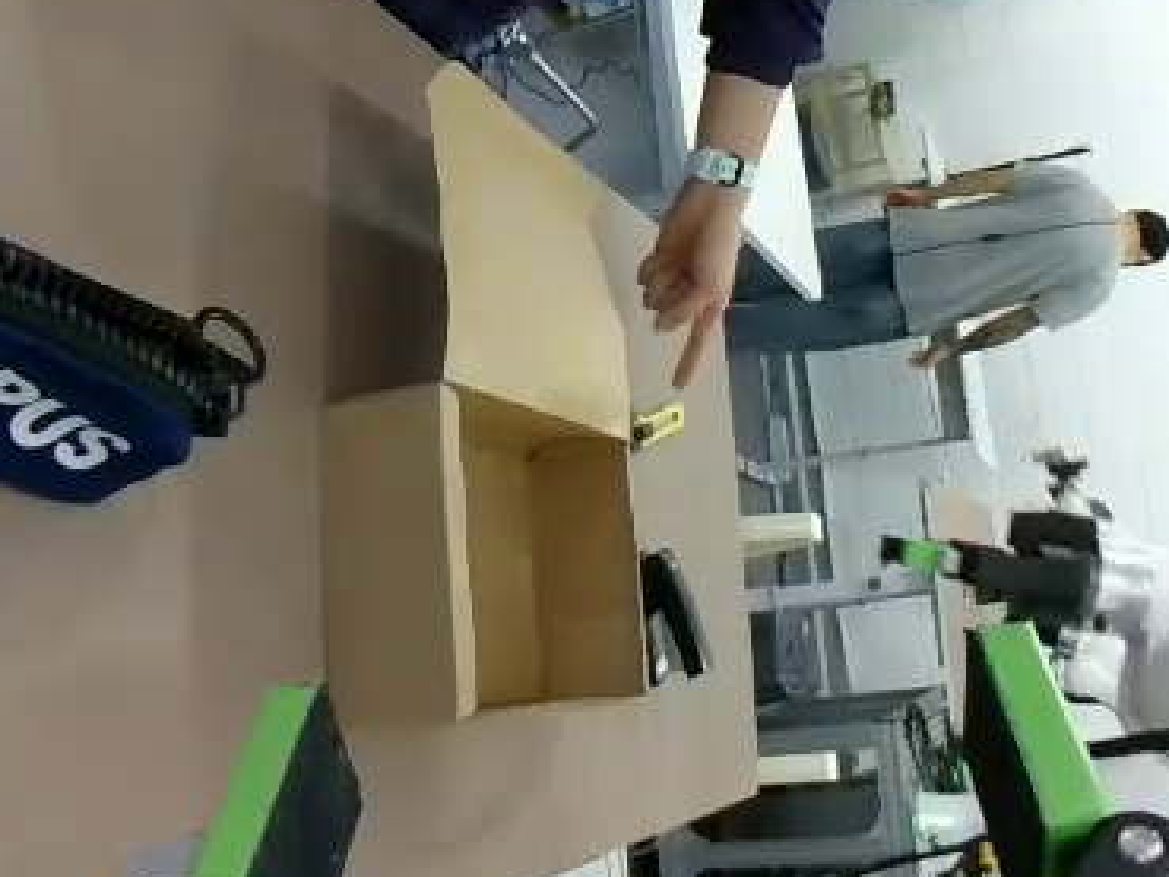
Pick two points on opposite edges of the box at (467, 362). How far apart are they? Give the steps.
True span ≈ 41.8 cm
Opposite edges: (450, 68), (489, 709)
Span in the image = √((489 - 450)² + (709 - 68)²) = 642 px
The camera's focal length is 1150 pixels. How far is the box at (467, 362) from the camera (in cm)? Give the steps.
Distance = focal length × true span / span in the image = 1150 × 41.8 / 642 = 74.9 cm
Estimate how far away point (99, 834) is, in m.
0.43
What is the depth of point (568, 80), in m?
2.90
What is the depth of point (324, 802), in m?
0.13
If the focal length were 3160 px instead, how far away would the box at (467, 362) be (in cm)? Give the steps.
Distance = focal length × true span / span in the image = 3160 × 41.8 / 642 = 205.7 cm
